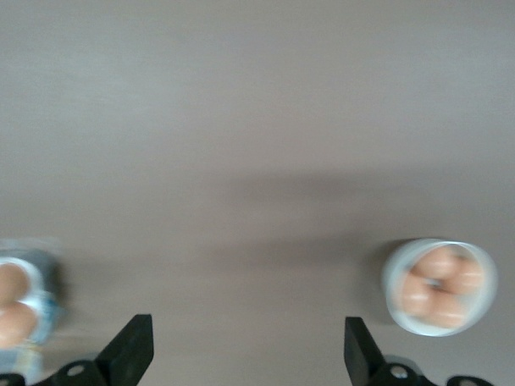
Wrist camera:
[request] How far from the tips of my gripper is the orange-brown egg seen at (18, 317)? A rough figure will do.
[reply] 296 mm
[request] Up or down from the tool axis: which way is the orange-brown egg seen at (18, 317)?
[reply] down
